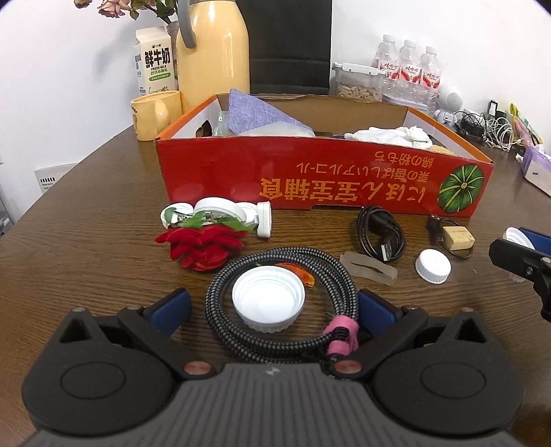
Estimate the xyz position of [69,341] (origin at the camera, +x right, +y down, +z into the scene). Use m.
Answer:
(-0.074, 0.040, 0.064)

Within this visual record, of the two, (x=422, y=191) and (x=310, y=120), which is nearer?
(x=422, y=191)

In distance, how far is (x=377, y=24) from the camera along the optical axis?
470 millimetres

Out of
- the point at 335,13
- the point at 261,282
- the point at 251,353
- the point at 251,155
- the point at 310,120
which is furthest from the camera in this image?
the point at 335,13

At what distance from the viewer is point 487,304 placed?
0.145 meters

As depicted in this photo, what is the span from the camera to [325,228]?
0.702ft

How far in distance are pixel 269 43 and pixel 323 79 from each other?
0.148 m

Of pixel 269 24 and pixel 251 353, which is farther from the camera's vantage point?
pixel 269 24

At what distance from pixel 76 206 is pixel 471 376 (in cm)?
36.5

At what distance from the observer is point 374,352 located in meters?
0.067

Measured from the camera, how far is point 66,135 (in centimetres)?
69.6

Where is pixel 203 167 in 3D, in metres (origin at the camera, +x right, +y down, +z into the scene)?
(-0.058, -0.052, 0.204)

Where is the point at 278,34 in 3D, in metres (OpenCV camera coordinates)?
(0.011, -0.426, 0.442)

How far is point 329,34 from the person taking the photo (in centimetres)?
42.4

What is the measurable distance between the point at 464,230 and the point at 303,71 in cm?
46.9

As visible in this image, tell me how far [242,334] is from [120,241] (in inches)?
5.90

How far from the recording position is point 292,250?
0.571 ft

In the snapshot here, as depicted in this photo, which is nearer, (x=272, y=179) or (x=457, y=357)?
(x=457, y=357)

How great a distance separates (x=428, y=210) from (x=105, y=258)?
0.306 m

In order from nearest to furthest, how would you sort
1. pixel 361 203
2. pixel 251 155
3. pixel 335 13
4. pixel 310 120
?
pixel 251 155 < pixel 361 203 < pixel 310 120 < pixel 335 13

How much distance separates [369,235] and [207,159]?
0.481ft

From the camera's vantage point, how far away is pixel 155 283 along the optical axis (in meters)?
0.168

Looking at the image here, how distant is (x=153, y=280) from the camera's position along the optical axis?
0.554 ft
